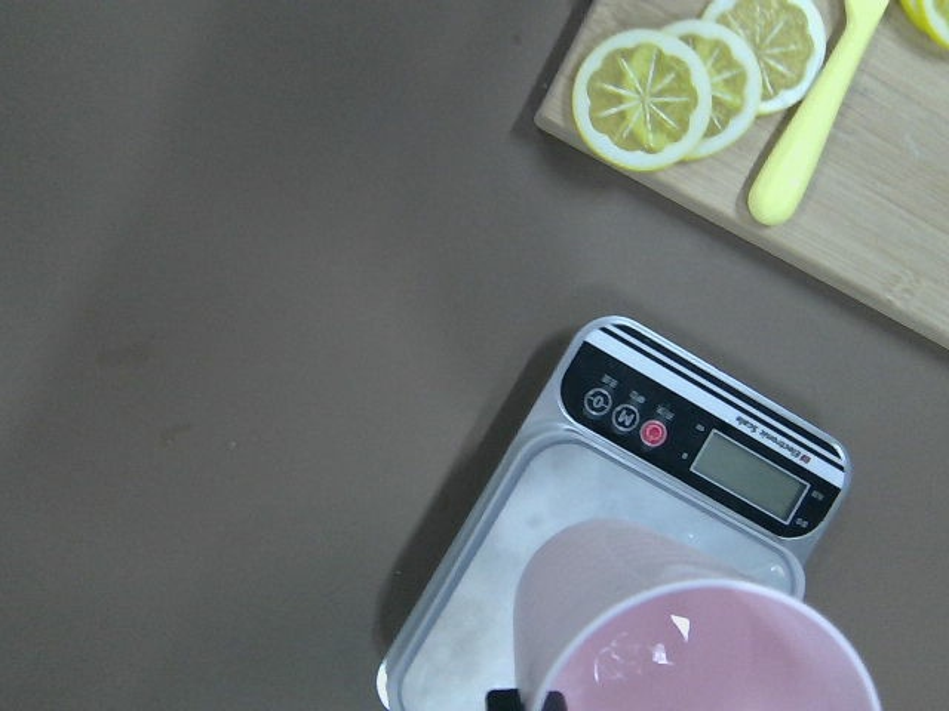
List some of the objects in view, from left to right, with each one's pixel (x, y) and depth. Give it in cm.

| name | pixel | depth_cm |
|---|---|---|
| silver electronic scale | [630, 424] | 30.3 |
| lemon slice | [642, 98] | 29.1 |
| lemon slice | [730, 62] | 29.3 |
| yellow plastic utensil | [777, 190] | 29.9 |
| lemon slice | [786, 37] | 30.0 |
| wooden cutting board | [872, 221] | 31.4 |

